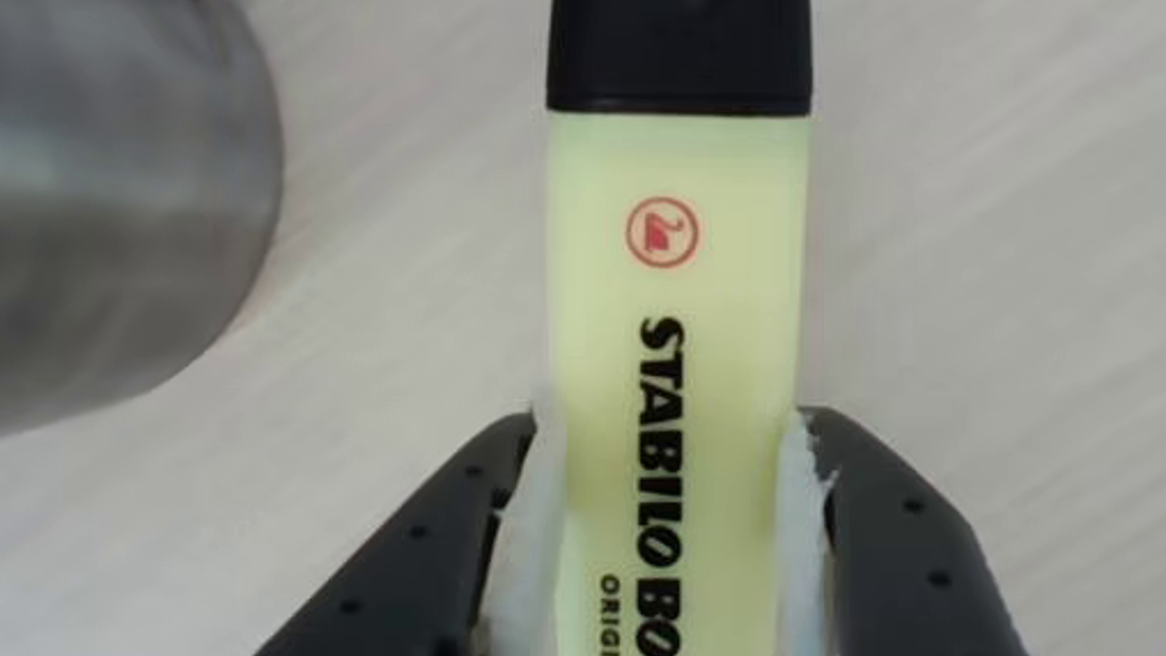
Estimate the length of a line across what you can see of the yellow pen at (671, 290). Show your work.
Physical size ≈ 3.6 cm
Endpoints: (552, 290), (799, 290)
Apparent size = 799 - 552 = 247 px
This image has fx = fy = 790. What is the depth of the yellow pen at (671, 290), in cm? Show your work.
Depth = focal length · physical size / apparent size = 790 · 3.6 / 247 = 11.5 cm
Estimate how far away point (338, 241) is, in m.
0.160
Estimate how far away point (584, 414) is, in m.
0.119
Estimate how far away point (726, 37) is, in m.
0.106
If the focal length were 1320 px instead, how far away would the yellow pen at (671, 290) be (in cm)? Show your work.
Depth = focal length · physical size / apparent size = 1320 · 3.6 / 247 = 19.2 cm
